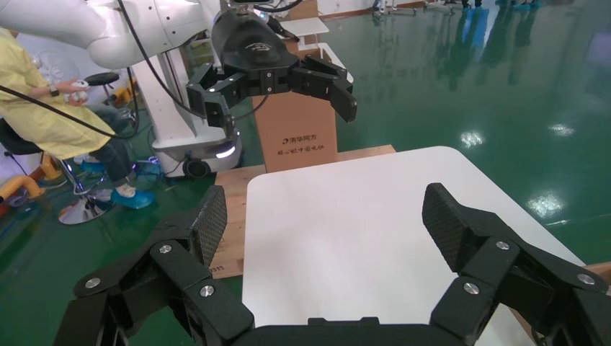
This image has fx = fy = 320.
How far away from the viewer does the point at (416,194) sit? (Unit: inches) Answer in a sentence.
The point at (416,194) has a depth from the camera of 29.7in.
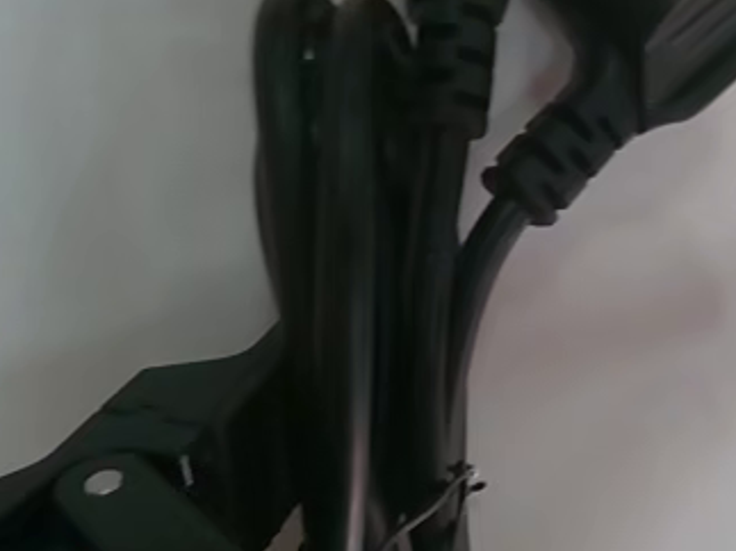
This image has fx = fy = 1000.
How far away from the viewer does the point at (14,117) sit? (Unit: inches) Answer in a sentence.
The point at (14,117) has a depth from the camera of 6.0in.
